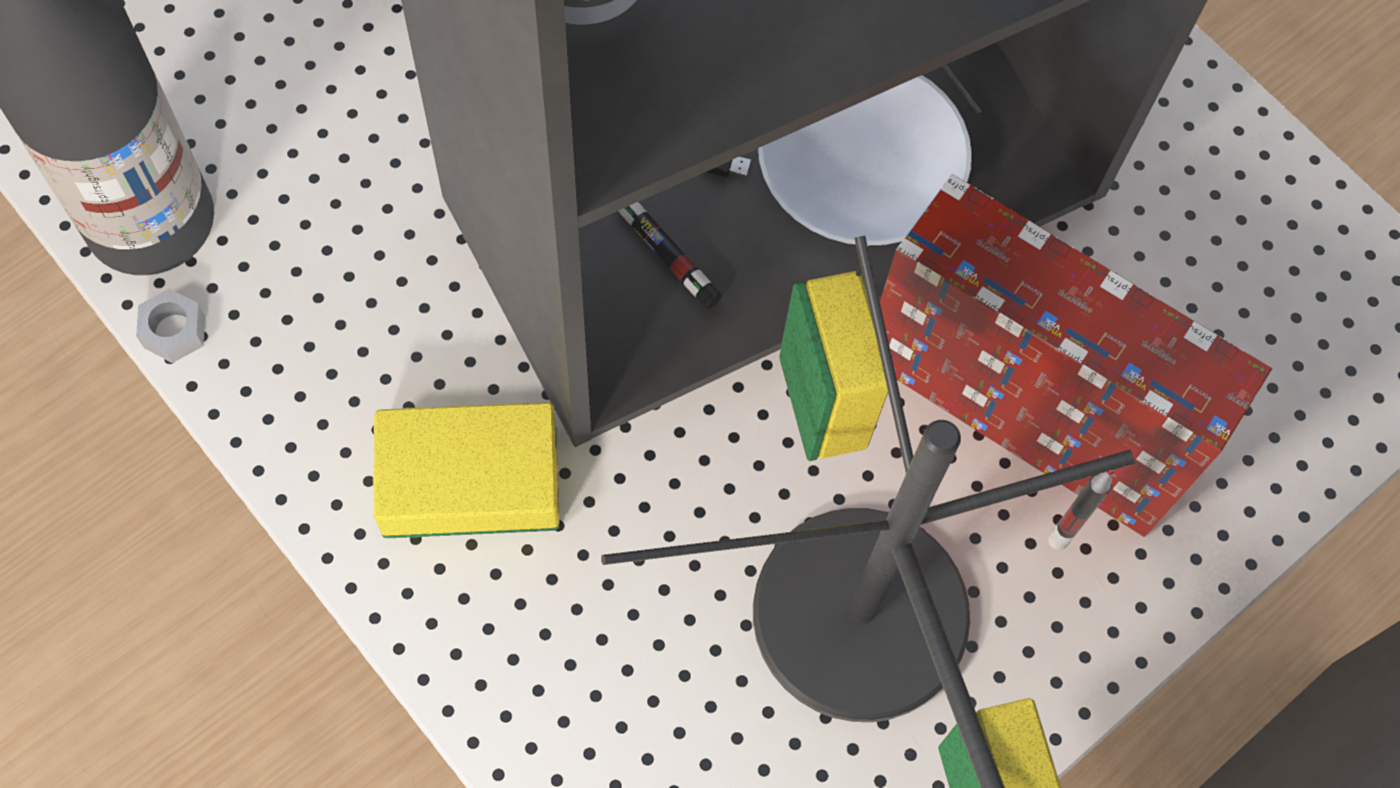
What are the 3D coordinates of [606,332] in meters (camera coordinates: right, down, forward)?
(-0.061, -0.040, 1.173)

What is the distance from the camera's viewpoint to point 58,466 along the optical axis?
5.862ft

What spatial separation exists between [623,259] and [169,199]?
0.29 m

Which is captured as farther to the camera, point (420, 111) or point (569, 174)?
point (420, 111)

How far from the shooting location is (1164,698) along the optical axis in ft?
5.70

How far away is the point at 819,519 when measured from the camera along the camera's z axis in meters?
1.13

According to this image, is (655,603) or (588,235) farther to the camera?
(588,235)

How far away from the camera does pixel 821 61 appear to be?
906 millimetres

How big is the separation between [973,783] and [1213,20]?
4.447ft

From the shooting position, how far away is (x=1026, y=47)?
4.009ft

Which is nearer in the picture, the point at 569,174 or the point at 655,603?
the point at 569,174

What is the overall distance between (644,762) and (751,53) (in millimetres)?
437

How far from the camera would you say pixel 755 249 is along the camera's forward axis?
119.9cm

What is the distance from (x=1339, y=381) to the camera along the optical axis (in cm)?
119.1

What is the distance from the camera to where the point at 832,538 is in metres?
1.12

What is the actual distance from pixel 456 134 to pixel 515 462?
0.21m

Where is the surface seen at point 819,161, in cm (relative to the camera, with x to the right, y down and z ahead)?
(8.2, -15.9, 122.1)
